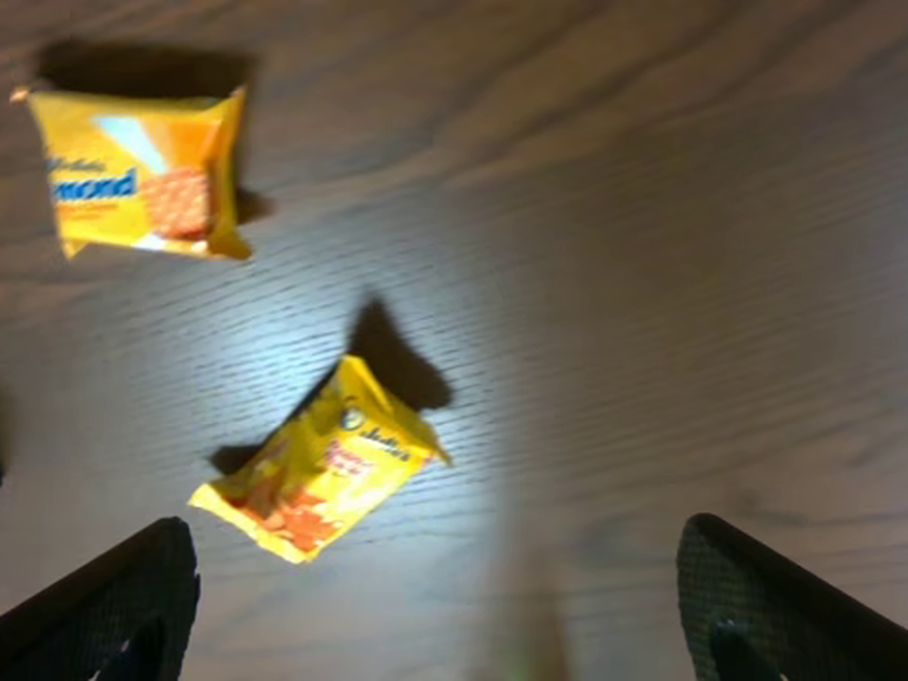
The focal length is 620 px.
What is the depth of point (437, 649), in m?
0.356
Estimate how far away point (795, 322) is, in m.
0.251
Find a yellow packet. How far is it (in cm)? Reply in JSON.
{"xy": [354, 445], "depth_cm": 24.5}
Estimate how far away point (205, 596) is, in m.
0.336
